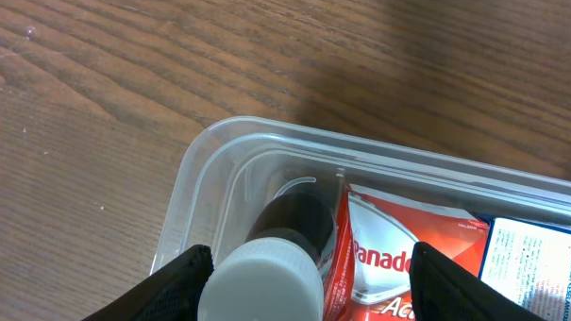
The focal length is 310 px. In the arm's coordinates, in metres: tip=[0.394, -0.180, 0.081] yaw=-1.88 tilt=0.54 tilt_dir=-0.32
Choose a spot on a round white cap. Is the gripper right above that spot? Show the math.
Round white cap: pixel (264, 283)
Going straight down, the gripper lands at: (300, 260)
Gap right in the image ≈ -0.008 m
Gap up in the image ≈ 0.002 m
Image right, in the arm's axes = (cos(yaw), sin(yaw)) = (cos(-1.88), sin(-1.88)) = (-0.304, -0.953)
Image up, in the arm's axes = (-sin(yaw), cos(yaw)) = (0.953, -0.304)
Move = gap right × image right + gap up × image up = -0.008 × (-0.304, -0.953) + 0.002 × (0.953, -0.304) = (0.004, 0.007) m
Target = tip + move = (0.394, -0.180) + (0.004, 0.007) = (0.398, -0.173) m
Length of the move = √(0.004² + 0.007²) = 0.008 m
Lined up (within 0.02 m)? 0.008 < 0.02, so yes
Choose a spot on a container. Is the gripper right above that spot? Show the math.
Container: pixel (254, 156)
Going straight down, the gripper lands at: (300, 260)
Gap right in the image ≈ -0.029 m
Gap up in the image ≈ 0.039 m
Image right, in the arm's axes = (cos(yaw), sin(yaw)) = (cos(-1.88), sin(-1.88)) = (-0.304, -0.953)
Image up, in the arm's axes = (-sin(yaw), cos(yaw)) = (0.953, -0.304)
Move = gap right × image right + gap up × image up = -0.029 × (-0.304, -0.953) + 0.039 × (0.953, -0.304) = (0.046, 0.016) m
Target = tip + move = (0.394, -0.180) + (0.046, 0.016) = (0.440, -0.164) m
Length of the move = √(0.046² + 0.016²) = 0.049 m
Lined up (within 0.02 m)? 0.049 ≥ 0.02, so no
